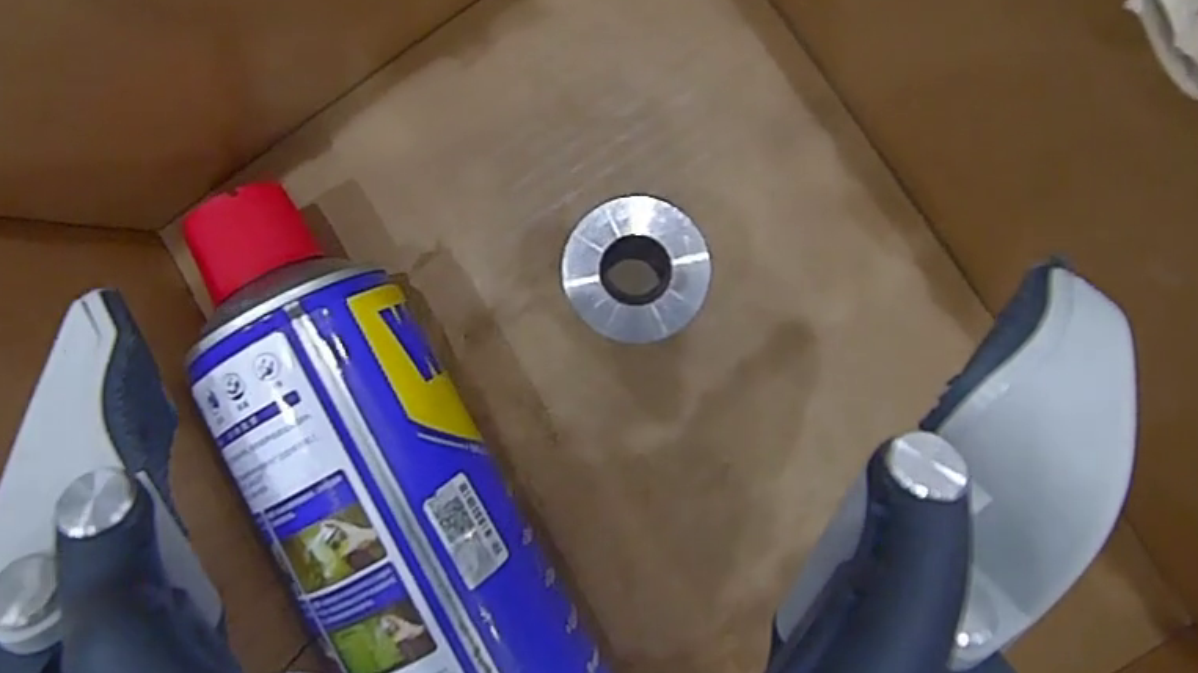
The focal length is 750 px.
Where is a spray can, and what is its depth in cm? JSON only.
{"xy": [379, 480], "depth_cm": 18.5}
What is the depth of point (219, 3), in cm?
17.2
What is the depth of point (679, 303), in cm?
19.1
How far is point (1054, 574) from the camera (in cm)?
7.9
